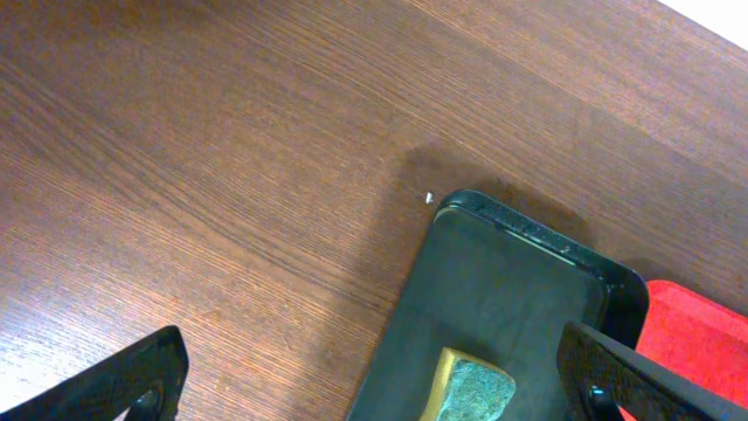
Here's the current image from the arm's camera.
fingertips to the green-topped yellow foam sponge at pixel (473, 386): 22.4 cm
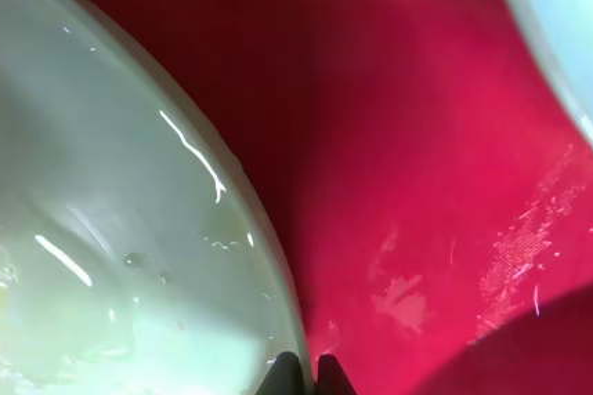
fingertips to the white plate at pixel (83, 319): 6.3 cm
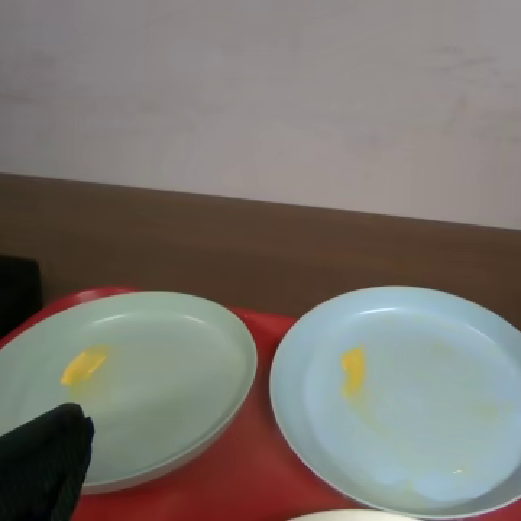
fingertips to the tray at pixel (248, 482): 20.3 cm
